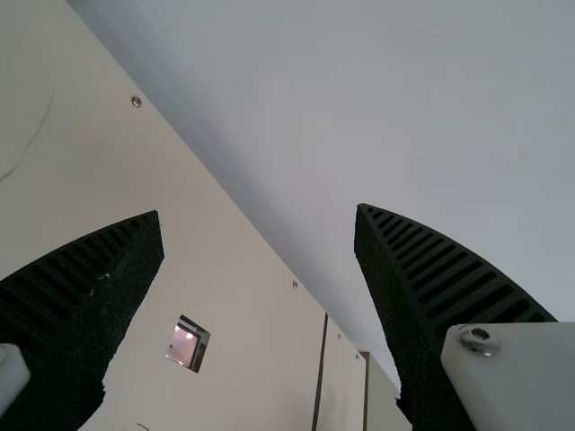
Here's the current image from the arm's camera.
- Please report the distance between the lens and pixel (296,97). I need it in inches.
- 17.9 inches
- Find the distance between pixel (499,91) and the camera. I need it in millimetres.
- 408 millimetres
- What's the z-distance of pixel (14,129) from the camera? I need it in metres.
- 0.297 metres
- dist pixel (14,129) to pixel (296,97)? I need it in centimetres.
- 30.1 centimetres
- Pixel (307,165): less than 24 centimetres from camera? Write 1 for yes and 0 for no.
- 0
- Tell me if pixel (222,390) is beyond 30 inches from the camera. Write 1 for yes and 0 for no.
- 0
